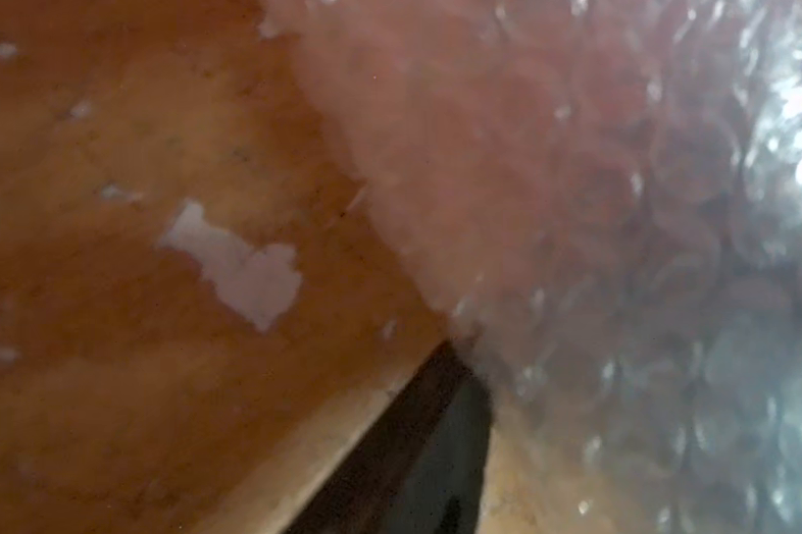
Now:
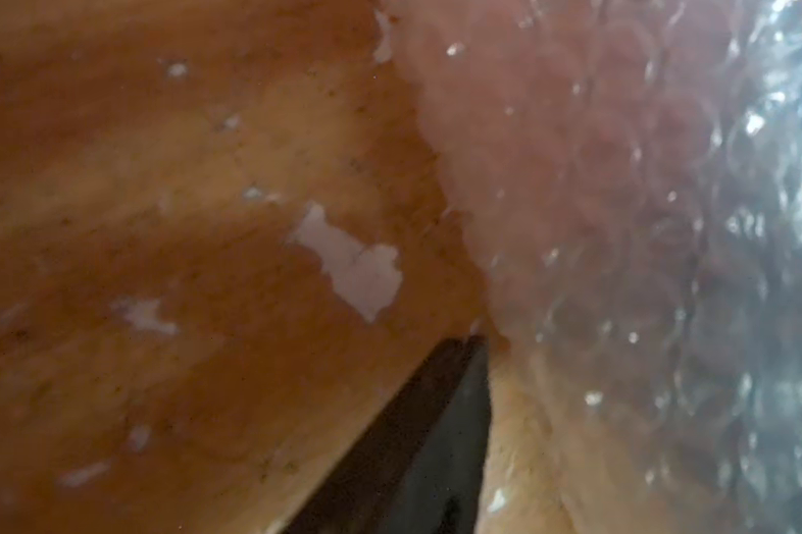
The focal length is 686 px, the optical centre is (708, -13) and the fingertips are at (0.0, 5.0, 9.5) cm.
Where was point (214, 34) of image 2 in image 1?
[52, 6]
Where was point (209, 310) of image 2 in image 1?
[57, 330]
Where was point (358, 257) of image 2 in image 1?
[247, 259]
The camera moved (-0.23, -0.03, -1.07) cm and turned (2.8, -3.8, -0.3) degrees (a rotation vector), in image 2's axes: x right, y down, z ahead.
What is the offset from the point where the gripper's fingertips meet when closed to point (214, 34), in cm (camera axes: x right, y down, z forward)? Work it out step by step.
In image 1: (52, 6)
Lens distortion: small
Corrected for the turn = (52, 6) rotated by (-2.8, 3.8, 0.3) degrees = (132, 34)
Parallax in x = 132 - 214 = -82 px
Pixels from centre = 132 - 708 = -576 px
Depth = (focal length · move right - pixels from centre · move ahead) / parallax = (686 · (-0.23) - (-576) · (-1.07)) / (-82) = (-157.78 - 616.32) / (-82) = -774.1 / (-82) = 9.4 cm
Right of the camera = (x - centre x) · depth / focal length = (214 - 708) · 9.4 / 686 = -6.8 cm
Down from the camera = (y - centre y) · depth / focal length = (34 - (-13)) · 9.4 / 686 = 0.6 cm
Offset = (right, down, depth) - fingertips = (-6.8, 0.6, 9.4) - (0.0, 5.0, 9.5) = (-6.8, -4.4, -0.1) cm
Would closing now pinch that exact spot? no
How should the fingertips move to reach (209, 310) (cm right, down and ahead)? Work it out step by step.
In image 1: (57, 330)
Lens distortion: small
Corrected for the turn = (57, 330) rotated by (-2.8, 3.8, 0.3) degrees = (122, 348)
Parallax in x = 122 - 209 = -87 px
Pixels from centre = 122 - 708 = -586 px
Depth = (focal length · move right - pixels from centre · move ahead) / parallax = (686 · (-0.23) - (-586) · (-1.07)) / (-87) = (-157.78 - 627.02) / (-87) = -784.8 / (-87) = 9.0 cm
Right of the camera ≈ -6.6 cm
Down from the camera ≈ 4.0 cm
Offset = (right, down, depth) - fingertips = (-6.6, 4.0, 9.0) - (0.0, 5.0, 9.5) = (-6.6, -1.0, -0.5) cm
Would closing now pinch that exact spot? no
